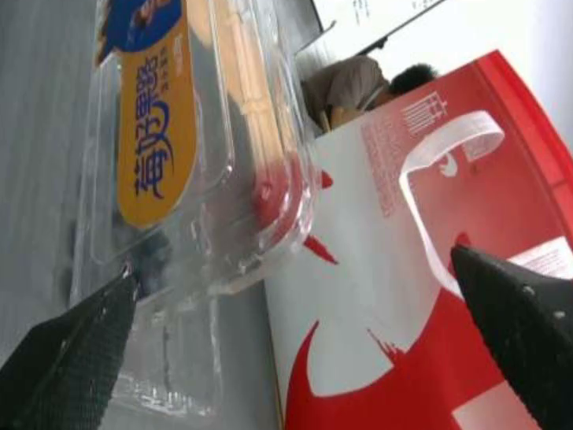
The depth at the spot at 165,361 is twenty-two centimetres.
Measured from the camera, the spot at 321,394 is thirty-five centimetres away.
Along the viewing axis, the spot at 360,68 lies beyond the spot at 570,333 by one hundred seventy-seven centimetres.
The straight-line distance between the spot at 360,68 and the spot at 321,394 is one hundred sixty-six centimetres.
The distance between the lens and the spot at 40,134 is eighteen centimetres.
